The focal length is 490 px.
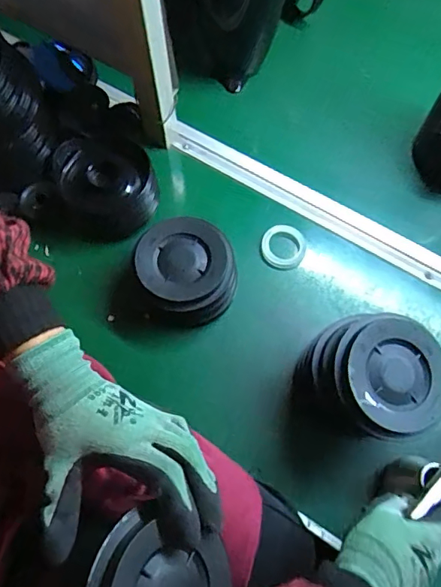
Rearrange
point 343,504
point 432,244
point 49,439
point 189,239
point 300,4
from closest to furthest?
point 49,439 → point 343,504 → point 189,239 → point 432,244 → point 300,4

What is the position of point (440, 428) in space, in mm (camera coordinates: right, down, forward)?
(241, 149, 537)

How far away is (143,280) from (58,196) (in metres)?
0.178

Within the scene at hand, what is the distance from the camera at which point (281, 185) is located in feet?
2.215

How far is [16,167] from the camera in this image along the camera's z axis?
703 millimetres

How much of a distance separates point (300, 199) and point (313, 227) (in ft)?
0.155

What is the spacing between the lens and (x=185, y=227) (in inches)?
23.15

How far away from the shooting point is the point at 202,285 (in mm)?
556

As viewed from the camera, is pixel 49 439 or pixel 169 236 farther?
pixel 169 236

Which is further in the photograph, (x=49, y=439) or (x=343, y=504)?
(x=343, y=504)

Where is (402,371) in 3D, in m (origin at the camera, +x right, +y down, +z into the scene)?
(0.175, 0.075, 0.471)

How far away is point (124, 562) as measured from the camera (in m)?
0.320

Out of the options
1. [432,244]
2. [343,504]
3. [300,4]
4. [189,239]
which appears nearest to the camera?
[343,504]

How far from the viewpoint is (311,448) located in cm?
55.1

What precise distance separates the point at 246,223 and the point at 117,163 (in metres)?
0.192

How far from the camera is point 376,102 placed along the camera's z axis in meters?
0.752

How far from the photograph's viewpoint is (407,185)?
677 mm

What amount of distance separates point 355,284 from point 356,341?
159 mm

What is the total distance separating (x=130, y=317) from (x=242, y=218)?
0.197 m

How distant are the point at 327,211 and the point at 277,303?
0.149 metres

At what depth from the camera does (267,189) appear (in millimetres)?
676

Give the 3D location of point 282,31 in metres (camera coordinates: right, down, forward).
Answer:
(0.103, -0.439, 0.818)
